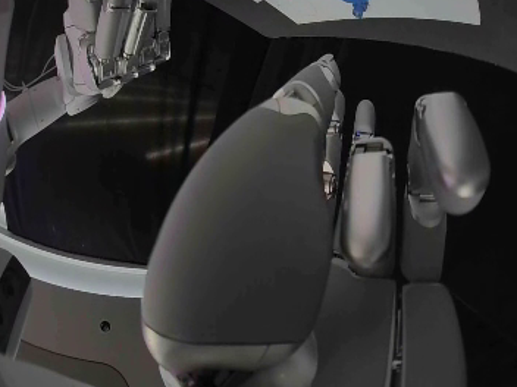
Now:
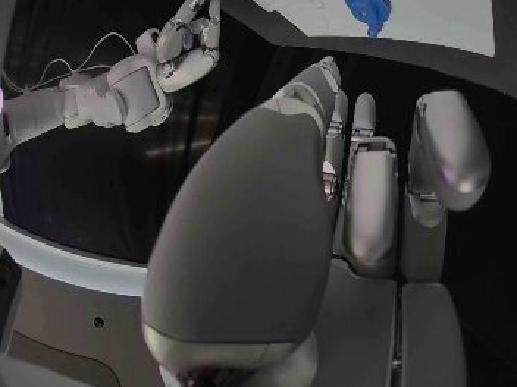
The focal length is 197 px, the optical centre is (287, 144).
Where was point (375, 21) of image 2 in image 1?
[358, 0]
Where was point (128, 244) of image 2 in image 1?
[132, 247]
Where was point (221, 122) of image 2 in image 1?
[218, 121]
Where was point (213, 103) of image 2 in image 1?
[210, 102]
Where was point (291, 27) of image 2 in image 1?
[281, 16]
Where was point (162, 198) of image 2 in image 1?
[163, 199]
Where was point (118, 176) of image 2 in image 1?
[118, 180]
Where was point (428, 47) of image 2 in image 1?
[414, 22]
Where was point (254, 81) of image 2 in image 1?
[250, 76]
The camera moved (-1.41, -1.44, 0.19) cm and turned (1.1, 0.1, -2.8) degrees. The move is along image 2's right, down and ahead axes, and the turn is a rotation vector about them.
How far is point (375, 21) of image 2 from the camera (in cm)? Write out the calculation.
Same point in image 1: (358, 0)
Lens distortion: too large to triangulate
Estimated depth ~ 21.3 cm
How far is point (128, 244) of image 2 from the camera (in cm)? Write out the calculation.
Same point in image 1: (132, 247)
Lens distortion: too large to triangulate
Estimated depth ~ 100.9 cm
